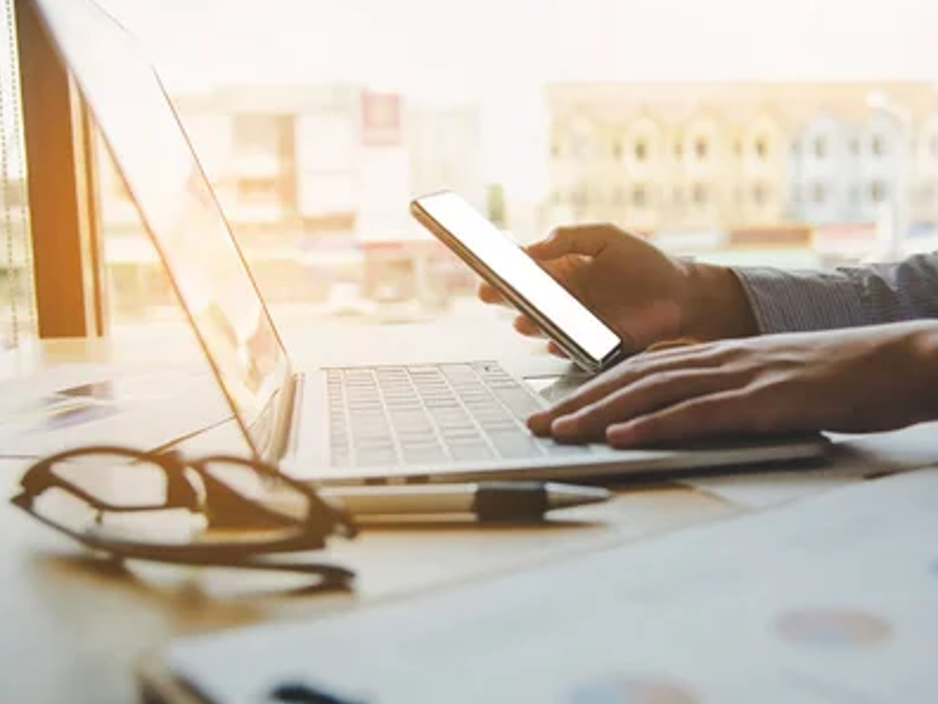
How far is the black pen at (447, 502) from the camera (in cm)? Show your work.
Opposite edges: (324, 498), (609, 498)
Real size across the line of sight ≈ 14.0 cm
Size in pixels = 609 − 324 = 285 px
Focal length ≈ 970 px
Depth = focal length × real size / size in pixels = 970 × 14.0 / 285 = 47.6 cm
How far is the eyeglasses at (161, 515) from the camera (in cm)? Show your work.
Opposite edges: (18, 487), (355, 530)
Real size across the line of sight ≈ 15.0 cm
Size in pixels = √((355 − 18)² + (530 − 487)²) = 340 px
Depth = focal length × real size / size in pixels = 970 × 15.0 / 340 = 42.8 cm
